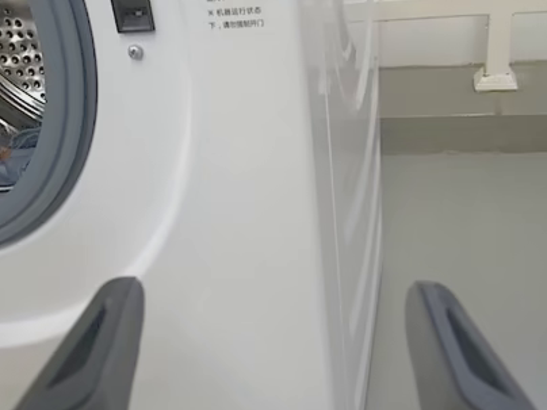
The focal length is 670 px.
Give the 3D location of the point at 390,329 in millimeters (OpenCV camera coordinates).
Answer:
(137, 147, 788)

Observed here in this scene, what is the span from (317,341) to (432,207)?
1.998ft

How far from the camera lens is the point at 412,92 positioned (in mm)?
1158

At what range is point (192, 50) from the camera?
0.35 metres

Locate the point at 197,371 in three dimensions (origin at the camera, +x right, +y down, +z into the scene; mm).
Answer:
(-55, 120, 479)

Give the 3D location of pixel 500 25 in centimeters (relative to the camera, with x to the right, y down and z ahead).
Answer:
(36.5, -28.9, 107.2)

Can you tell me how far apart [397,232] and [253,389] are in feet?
1.75

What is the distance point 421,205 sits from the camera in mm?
1018

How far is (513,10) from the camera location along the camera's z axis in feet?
3.47

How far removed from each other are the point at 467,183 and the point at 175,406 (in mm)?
697

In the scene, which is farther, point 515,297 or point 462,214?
point 462,214

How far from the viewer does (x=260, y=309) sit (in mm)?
436

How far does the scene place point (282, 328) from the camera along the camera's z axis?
44.1cm

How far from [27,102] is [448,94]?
717 mm

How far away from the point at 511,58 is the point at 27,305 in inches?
39.59

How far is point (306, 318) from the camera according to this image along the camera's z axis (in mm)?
433

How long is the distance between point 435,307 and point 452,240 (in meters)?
0.87

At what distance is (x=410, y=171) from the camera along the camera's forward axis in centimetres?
111.1

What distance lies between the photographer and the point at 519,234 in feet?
3.04
